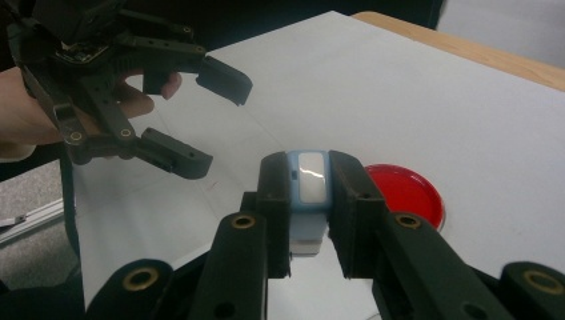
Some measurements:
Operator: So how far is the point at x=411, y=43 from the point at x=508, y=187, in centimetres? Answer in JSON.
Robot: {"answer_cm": 28.6}
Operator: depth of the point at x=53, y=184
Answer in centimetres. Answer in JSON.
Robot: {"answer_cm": 127.1}
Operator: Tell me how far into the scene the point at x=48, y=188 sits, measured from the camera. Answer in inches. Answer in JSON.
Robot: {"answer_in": 49.5}
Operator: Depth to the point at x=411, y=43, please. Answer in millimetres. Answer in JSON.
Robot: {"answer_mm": 442}
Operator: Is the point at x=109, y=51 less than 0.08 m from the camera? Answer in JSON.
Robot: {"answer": false}
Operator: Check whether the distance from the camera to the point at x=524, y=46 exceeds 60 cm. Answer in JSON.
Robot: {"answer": true}
